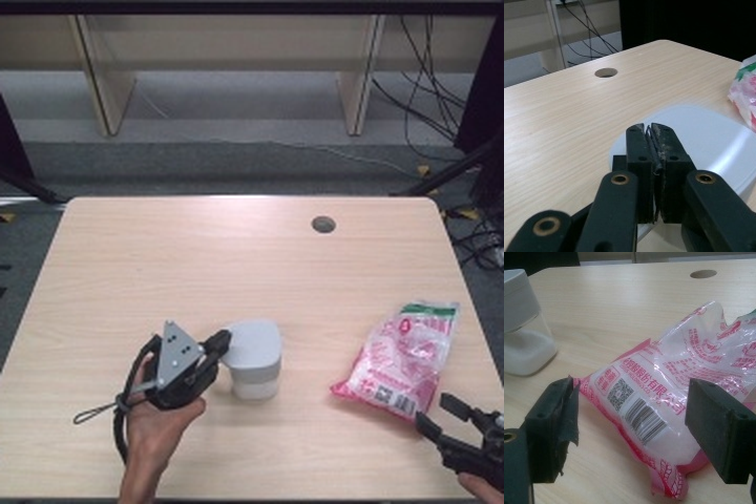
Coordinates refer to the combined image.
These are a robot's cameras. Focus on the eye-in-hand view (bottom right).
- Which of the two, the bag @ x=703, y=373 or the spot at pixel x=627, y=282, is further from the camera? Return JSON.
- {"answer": "spot at pixel x=627, y=282"}
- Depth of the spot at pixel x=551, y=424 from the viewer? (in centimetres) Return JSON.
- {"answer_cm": 6.9}
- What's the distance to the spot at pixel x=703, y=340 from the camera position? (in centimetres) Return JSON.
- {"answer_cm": 22.1}
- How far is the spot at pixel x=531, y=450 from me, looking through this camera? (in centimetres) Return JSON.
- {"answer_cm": 6.8}
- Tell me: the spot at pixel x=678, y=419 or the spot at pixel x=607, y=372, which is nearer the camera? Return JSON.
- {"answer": "spot at pixel x=678, y=419"}
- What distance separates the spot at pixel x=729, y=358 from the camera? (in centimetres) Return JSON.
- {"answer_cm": 19.2}
